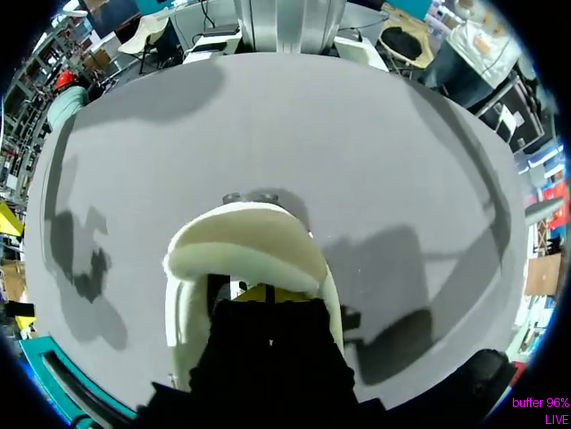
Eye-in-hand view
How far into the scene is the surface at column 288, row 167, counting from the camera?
175 mm
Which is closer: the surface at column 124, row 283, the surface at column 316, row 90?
the surface at column 124, row 283
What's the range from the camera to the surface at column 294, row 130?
184 mm
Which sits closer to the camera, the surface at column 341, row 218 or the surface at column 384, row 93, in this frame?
the surface at column 341, row 218
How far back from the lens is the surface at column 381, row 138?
184 mm
